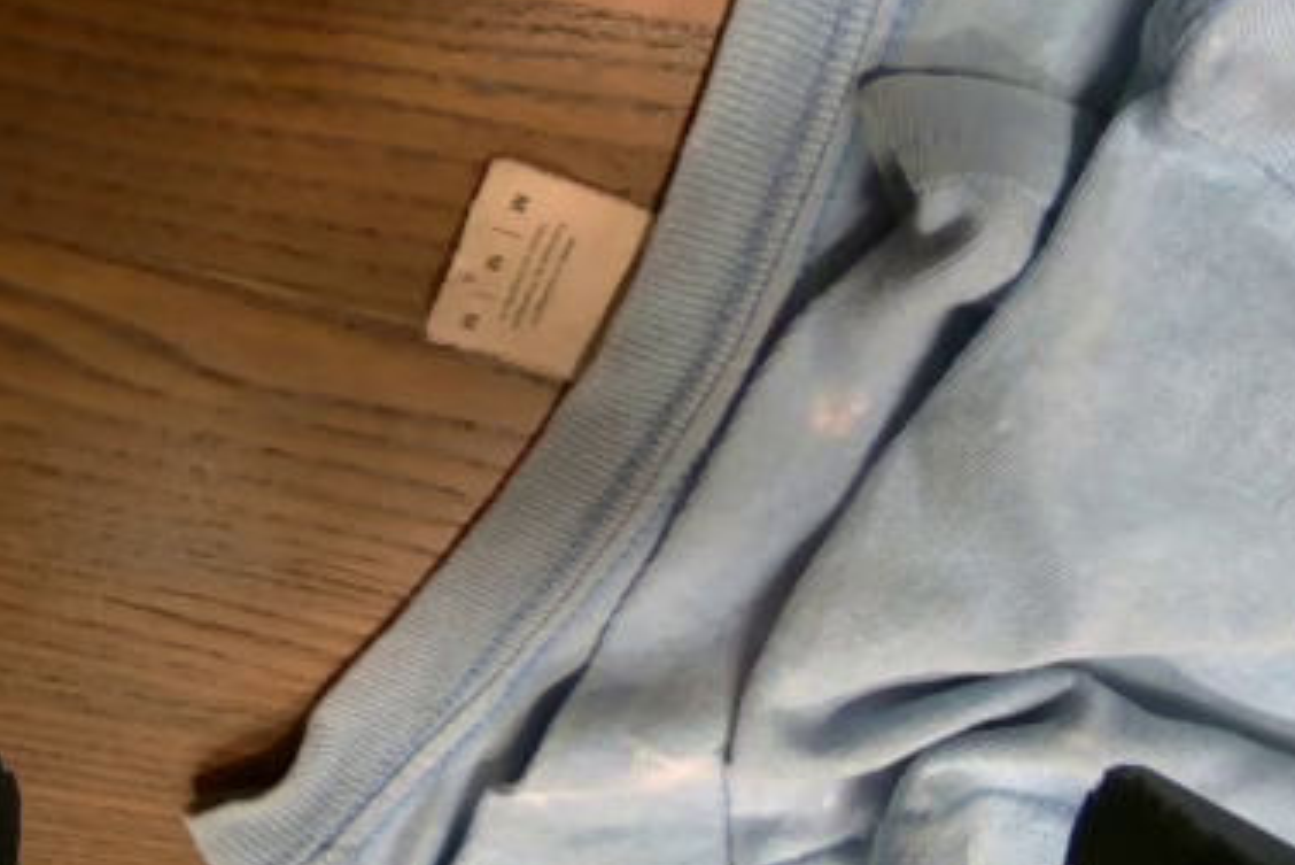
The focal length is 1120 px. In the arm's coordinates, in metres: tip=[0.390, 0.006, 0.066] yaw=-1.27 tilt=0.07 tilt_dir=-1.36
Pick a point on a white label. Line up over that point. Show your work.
White label: at (552, 232)
Where the gripper would land: (513, 416)
Offset right in the picture ≈ 0.005 m
Offset up in the picture ≈ 0.028 m
Picture right, in the arm's axes = (cos(yaw), sin(yaw)) = (cos(-1.27), sin(-1.27)) = (0.296, -0.955)
Picture up, in the arm's axes = (-sin(yaw), cos(yaw)) = (0.955, 0.296)
Move = offset right · picture right + offset up · picture up = 0.005 · (0.296, -0.955) + 0.028 · (0.955, 0.296) = (0.028, 0.004) m
Target = tip + move = (0.390, 0.006) + (0.028, 0.004) = (0.418, 0.010) m
Distance to move = √(0.028² + 0.004²) = 0.028 m
Lined up already (within 0.02 m)? 0.028 ≥ 0.02, so no
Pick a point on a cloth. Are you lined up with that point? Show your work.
Cloth: at (1093, 446)
Where the gripper would land: (513, 416)
Offset right in the picture ≈ 0.086 m
Offset up in the picture ≈ -0.006 m
Picture right, in the arm's axes = (cos(yaw), sin(yaw)) = (cos(-1.27), sin(-1.27)) = (0.296, -0.955)
Picture up, in the arm's axes = (-sin(yaw), cos(yaw)) = (0.955, 0.296)
Move = offset right · picture right + offset up · picture up = 0.086 · (0.296, -0.955) + (-0.006) · (0.955, 0.296) = (0.020, -0.084) m
Target = tip + move = (0.390, 0.006) + (0.020, -0.084) = (0.410, -0.078) m
Distance to move = √(0.020² + (-0.084)²) = 0.086 m
Lined up (within 0.02 m)? 0.086 ≥ 0.02, so no
